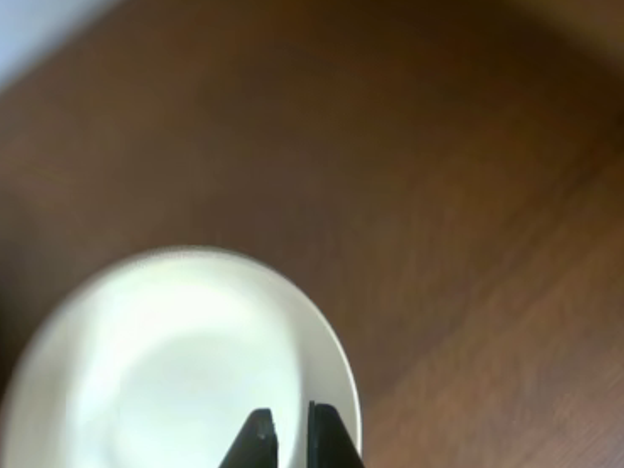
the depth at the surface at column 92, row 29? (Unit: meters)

0.459m

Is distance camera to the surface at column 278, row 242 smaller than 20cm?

no

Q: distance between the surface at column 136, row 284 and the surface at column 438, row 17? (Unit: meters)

0.291m

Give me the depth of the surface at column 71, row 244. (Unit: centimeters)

38.5cm

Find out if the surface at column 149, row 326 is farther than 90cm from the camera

no

